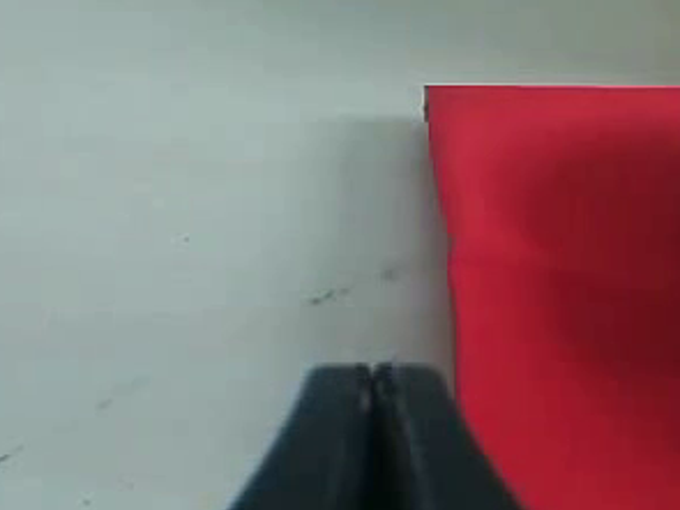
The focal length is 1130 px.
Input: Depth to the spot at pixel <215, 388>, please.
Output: 35.6 centimeters.
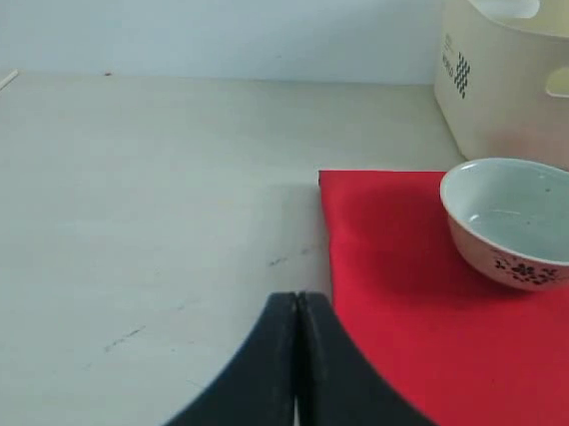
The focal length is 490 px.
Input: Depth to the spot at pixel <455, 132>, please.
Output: 53.7 centimeters.
